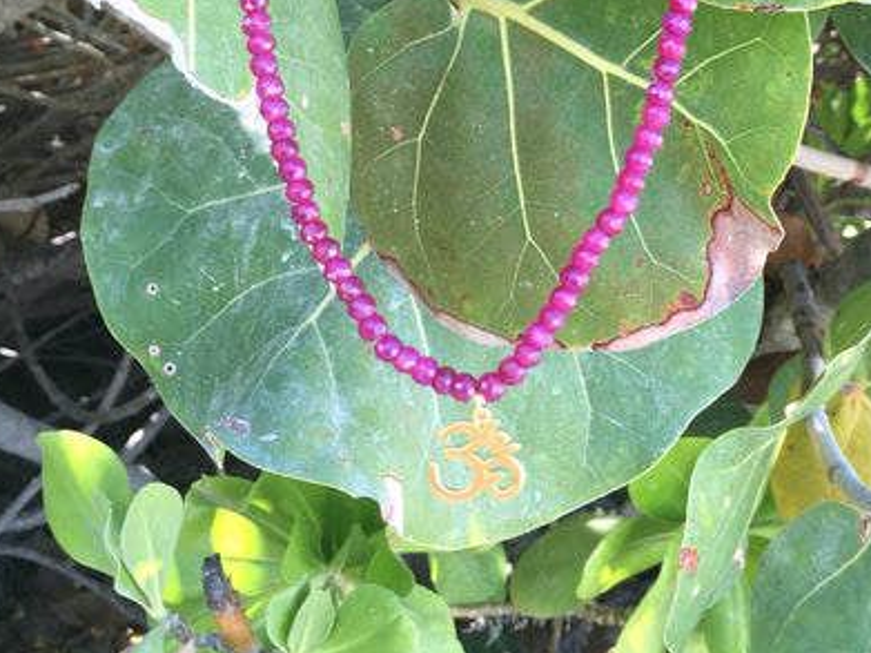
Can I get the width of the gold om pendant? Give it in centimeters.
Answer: 1.7 centimeters
